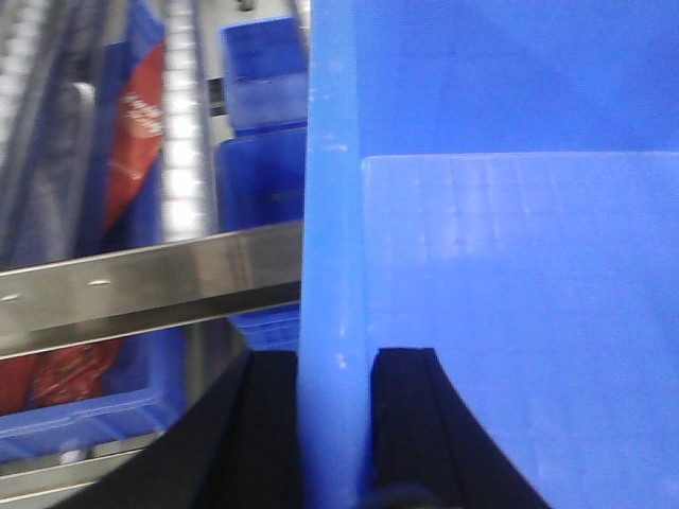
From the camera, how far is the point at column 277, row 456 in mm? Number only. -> 83
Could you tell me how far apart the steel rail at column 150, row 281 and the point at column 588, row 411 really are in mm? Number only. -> 294
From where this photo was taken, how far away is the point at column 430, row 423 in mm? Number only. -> 86
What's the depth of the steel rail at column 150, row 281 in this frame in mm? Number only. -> 388
